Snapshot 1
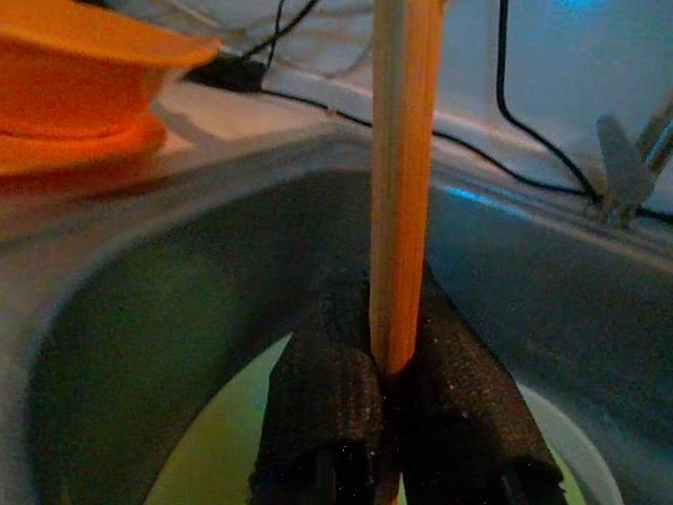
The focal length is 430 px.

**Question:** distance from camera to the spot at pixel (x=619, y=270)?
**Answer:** Depth: 0.328 m.

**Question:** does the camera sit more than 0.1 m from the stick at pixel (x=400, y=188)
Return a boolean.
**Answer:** False

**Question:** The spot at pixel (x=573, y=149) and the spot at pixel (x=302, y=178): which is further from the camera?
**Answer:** The spot at pixel (x=573, y=149).

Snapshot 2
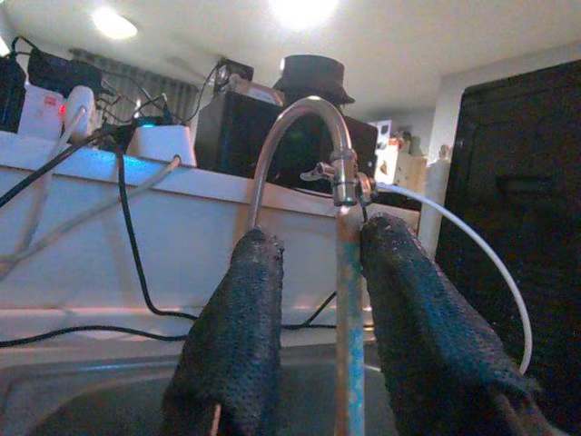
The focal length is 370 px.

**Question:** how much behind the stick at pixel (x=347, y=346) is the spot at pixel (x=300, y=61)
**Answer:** Roughly 0.620 m.

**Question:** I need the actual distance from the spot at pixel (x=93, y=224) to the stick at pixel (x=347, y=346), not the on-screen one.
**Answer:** I'd say 0.413 m.

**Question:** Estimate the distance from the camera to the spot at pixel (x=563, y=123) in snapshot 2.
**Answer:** The spot at pixel (x=563, y=123) in snapshot 2 sits about 0.472 m away.

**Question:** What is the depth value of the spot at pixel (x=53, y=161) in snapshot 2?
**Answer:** 0.373 m from the camera.

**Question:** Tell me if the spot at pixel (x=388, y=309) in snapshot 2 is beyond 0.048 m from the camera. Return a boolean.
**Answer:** True

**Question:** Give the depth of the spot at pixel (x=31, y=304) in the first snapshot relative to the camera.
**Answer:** I'd estimate 0.135 m.

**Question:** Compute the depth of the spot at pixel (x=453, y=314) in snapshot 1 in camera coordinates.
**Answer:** The camera is 0.069 m from the spot at pixel (x=453, y=314) in snapshot 1.

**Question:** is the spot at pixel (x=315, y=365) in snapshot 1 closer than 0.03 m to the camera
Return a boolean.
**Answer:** False

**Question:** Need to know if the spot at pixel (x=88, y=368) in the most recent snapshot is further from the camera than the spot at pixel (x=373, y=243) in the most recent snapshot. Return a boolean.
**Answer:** True

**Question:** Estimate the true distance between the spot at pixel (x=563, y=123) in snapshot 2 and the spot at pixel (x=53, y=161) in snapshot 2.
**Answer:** That's roughly 0.606 m.

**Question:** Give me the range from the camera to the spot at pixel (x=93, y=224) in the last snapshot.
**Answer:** It's 0.430 m away.

